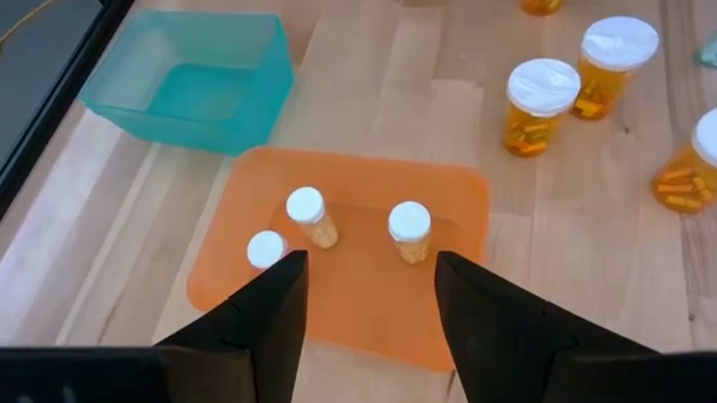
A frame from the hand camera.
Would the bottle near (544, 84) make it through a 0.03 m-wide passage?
No
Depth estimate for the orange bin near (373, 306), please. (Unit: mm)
Close to 306 mm.
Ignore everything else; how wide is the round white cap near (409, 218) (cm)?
Something like 2.7 cm.
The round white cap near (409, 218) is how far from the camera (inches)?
The round white cap near (409, 218) sits about 10.2 in away.
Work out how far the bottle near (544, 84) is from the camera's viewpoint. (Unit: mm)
About 278 mm.
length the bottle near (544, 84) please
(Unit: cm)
close to 7.5 cm
